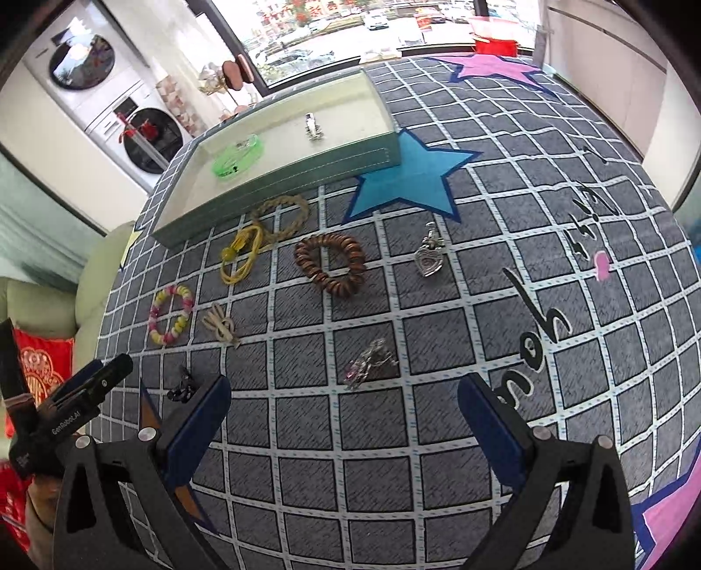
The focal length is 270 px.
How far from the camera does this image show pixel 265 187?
221mm

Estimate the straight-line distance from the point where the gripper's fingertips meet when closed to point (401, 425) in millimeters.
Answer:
44

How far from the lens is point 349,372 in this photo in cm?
15.4

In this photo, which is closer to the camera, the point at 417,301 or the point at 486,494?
the point at 486,494

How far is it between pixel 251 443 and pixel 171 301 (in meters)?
0.176

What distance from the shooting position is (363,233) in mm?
193

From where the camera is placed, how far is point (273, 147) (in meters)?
0.291

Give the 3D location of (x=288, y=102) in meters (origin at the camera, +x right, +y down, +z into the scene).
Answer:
(-0.081, -0.286, 0.310)

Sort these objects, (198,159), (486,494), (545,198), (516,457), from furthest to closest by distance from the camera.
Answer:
(198,159)
(545,198)
(486,494)
(516,457)

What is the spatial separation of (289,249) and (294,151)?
142 millimetres

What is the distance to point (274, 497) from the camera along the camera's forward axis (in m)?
0.134

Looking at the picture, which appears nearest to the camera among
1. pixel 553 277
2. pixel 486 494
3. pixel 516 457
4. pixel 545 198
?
pixel 516 457

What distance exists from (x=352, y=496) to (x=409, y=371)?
0.082 m

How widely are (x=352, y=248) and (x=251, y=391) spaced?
0.385ft

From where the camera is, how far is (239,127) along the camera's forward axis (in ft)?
1.098

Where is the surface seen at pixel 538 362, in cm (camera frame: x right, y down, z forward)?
(11.0, 3.6, 12.0)

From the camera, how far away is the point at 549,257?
139 millimetres

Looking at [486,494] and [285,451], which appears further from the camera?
[285,451]

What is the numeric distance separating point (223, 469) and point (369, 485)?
0.350 feet

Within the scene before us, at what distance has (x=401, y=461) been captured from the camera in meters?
0.125

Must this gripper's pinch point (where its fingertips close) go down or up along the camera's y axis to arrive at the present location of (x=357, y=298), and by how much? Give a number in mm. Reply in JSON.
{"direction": "up", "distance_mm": 37}

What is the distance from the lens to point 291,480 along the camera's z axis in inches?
5.39

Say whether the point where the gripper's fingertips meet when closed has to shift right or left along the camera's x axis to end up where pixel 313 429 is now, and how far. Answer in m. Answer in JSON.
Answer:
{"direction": "left", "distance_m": 0.019}

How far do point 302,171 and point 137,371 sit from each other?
0.874ft

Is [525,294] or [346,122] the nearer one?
[525,294]

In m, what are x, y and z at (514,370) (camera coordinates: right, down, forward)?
(0.095, 0.039, 0.124)

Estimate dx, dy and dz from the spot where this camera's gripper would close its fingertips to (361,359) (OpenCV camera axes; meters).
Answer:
(0.009, -0.002, 0.024)
